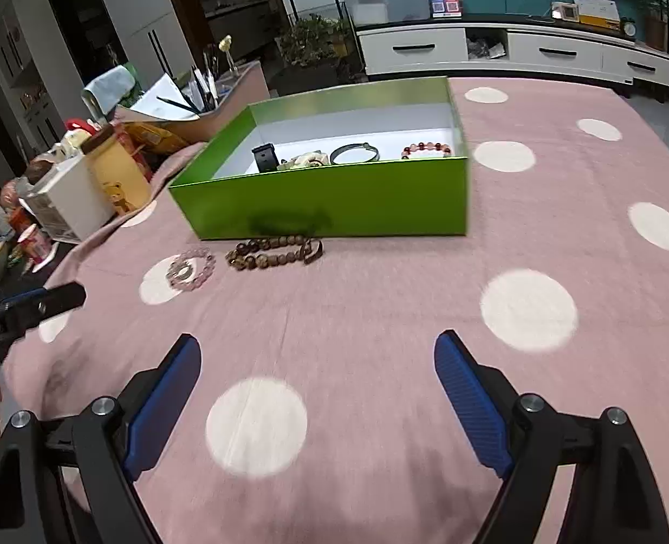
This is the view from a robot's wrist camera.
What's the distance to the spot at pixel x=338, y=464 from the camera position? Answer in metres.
around 0.171 metres
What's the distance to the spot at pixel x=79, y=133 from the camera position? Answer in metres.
around 0.549 metres
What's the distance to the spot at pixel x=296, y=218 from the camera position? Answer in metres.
around 0.291 metres
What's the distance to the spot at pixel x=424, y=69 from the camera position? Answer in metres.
around 1.584 metres
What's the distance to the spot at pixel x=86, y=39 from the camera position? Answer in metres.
around 2.348 metres
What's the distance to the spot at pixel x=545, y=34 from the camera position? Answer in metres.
around 1.170 metres
